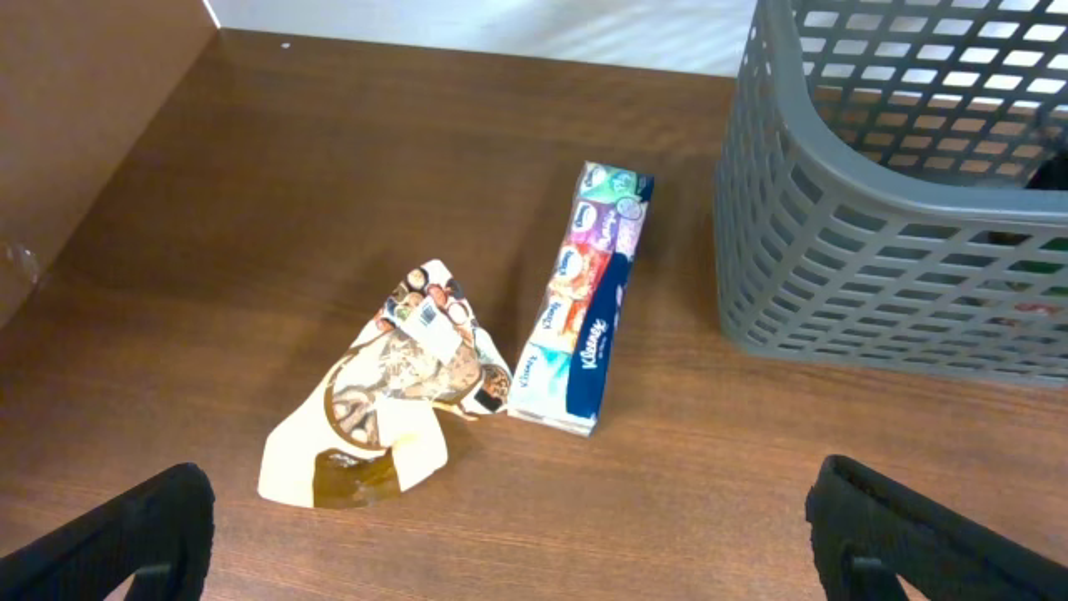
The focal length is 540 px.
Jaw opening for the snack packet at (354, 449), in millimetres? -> About 119 mm.
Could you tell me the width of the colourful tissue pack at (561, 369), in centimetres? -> About 6 cm.
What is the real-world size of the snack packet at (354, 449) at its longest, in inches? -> About 8 in.
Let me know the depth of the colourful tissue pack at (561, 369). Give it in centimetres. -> About 44 cm.
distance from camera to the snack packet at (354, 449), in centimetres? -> About 42 cm.
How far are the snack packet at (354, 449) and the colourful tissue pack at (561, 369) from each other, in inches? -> About 7 in.
